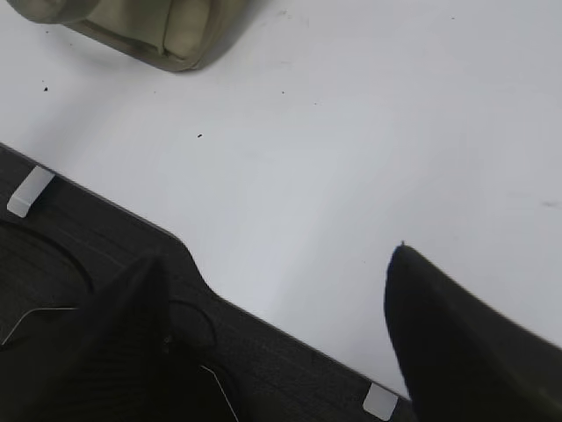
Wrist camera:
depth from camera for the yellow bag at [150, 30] 34.3 centimetres
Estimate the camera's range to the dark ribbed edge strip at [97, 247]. 107.8 centimetres
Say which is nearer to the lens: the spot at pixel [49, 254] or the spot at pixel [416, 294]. The spot at pixel [416, 294]
